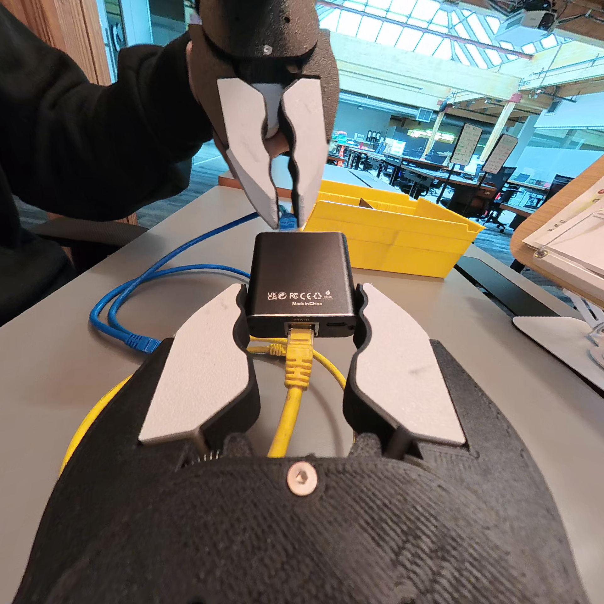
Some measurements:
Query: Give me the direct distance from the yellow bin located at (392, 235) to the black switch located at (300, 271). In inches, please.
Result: Straight line: 12.5in.
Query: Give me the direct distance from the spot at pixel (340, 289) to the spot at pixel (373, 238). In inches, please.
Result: Straight line: 12.1in.
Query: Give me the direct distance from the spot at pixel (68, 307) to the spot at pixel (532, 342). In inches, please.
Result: Straight line: 21.4in.
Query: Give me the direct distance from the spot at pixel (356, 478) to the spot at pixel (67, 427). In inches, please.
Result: Straight line: 7.6in.
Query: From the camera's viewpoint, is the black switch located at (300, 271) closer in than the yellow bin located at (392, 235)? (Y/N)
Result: Y
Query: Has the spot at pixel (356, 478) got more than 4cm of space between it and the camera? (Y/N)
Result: Y
